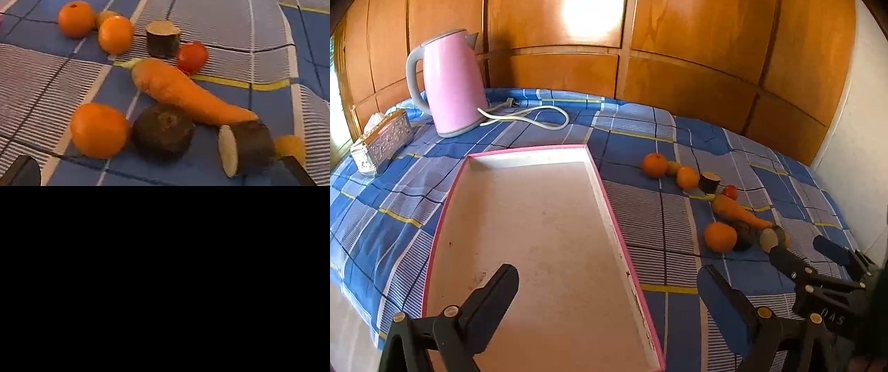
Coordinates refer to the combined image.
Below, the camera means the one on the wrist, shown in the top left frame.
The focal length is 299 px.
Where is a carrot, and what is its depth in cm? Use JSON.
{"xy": [186, 94], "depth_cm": 22.3}
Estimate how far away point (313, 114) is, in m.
0.215
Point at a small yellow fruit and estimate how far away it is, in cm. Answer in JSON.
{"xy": [291, 146], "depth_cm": 18.2}
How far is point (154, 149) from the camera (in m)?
0.192
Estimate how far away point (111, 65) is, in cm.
27.7
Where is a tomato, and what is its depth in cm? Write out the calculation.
Location: (192, 57)
Edges: (179, 47), (203, 66)
Size in the image = sqrt((203 - 179)^2 + (66 - 47)^2) = 31 px
Actual size ≈ 2.6 cm
Depth = focal length * actual size / size in the image = 299 * 2.6 / 31 = 25.1 cm
